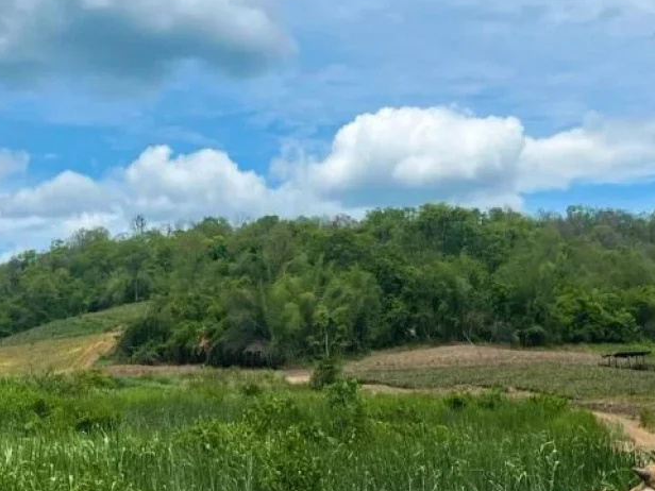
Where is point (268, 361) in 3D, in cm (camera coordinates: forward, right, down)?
(5571, -347, 685)

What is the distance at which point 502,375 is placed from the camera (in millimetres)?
39032

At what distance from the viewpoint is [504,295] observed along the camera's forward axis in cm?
6382

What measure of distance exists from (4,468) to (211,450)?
7.37 feet

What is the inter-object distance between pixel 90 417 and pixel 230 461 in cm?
1135

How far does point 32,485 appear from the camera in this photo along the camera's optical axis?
6.46 metres

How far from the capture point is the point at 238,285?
65295mm

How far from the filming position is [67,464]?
783 centimetres

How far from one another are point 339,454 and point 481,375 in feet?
105

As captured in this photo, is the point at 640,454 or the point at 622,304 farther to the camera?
the point at 622,304

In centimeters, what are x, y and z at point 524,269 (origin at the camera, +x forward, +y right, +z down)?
(6661, 1400, 169)

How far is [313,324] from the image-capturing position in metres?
58.5

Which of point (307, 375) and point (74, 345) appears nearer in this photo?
point (307, 375)

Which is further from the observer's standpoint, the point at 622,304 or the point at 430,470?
the point at 622,304

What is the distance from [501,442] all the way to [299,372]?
140ft

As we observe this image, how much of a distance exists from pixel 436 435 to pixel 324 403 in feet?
27.3

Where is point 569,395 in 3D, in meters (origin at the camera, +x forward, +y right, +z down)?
(29.21, 7.50, 4.66)

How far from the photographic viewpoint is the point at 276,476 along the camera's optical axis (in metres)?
6.83

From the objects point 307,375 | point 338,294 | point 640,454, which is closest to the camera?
point 640,454

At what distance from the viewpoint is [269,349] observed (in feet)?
185

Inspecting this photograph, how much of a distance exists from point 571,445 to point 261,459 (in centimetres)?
242

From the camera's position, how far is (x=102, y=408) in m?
20.0

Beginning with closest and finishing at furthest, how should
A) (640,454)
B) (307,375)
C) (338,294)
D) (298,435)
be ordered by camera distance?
(640,454) → (298,435) → (307,375) → (338,294)
